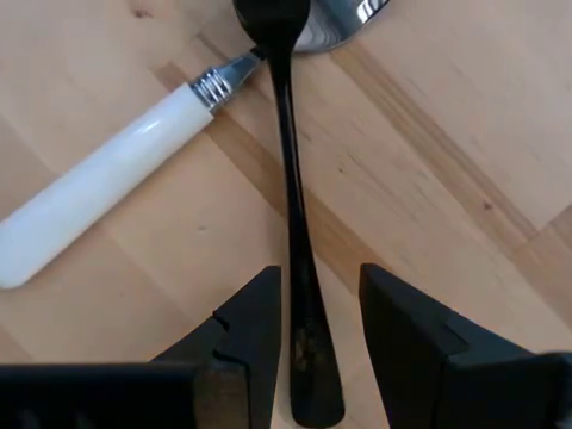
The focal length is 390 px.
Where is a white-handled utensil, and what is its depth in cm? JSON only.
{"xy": [87, 197], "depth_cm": 12.0}
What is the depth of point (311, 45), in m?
0.119
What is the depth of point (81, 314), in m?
0.125
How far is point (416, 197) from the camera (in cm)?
12.3
